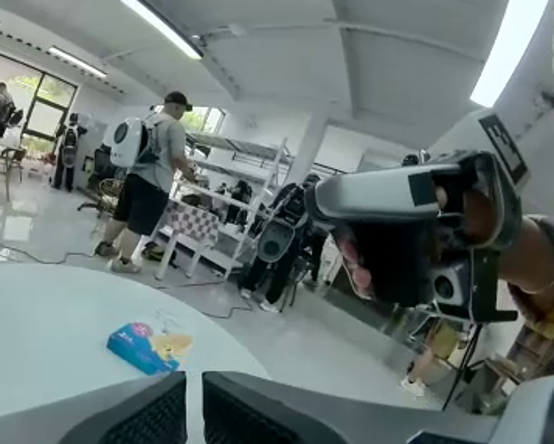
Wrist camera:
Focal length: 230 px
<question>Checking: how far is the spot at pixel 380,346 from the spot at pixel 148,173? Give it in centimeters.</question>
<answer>351.4 cm</answer>
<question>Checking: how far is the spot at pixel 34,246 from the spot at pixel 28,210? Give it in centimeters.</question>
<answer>113.9 cm</answer>
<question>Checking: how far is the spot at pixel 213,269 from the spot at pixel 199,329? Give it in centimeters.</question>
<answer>291.8 cm</answer>
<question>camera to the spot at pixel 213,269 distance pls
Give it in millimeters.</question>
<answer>3131 mm</answer>
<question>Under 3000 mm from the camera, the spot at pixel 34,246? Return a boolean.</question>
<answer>true</answer>
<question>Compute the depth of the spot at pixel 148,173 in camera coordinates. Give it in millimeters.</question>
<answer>1692 mm</answer>
